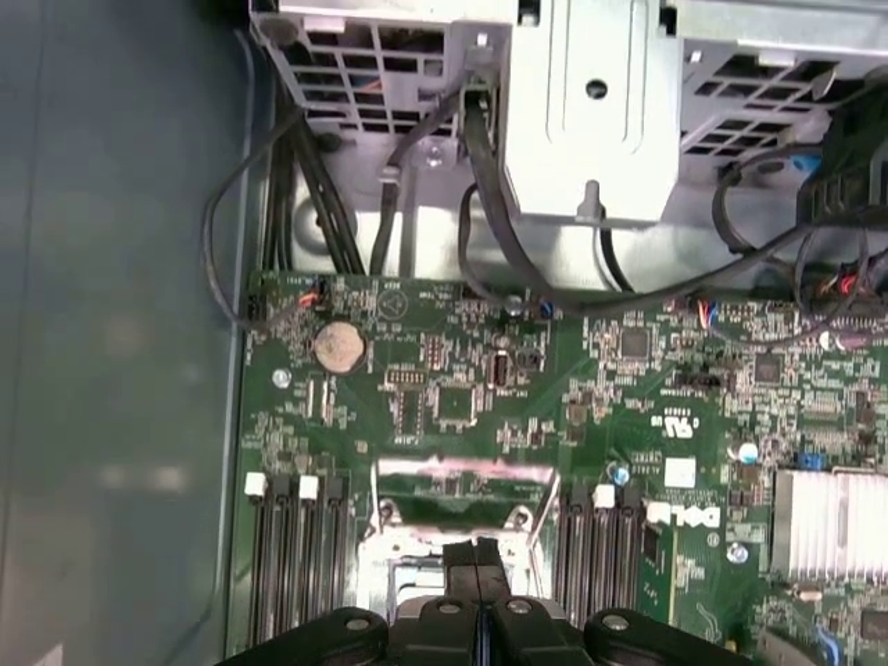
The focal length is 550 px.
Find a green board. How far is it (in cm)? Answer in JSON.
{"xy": [461, 410], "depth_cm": 22.9}
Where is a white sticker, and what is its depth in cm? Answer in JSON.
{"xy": [680, 475], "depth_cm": 23.0}
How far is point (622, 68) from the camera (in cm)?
15.0
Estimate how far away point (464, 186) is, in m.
0.24
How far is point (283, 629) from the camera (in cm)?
22.1
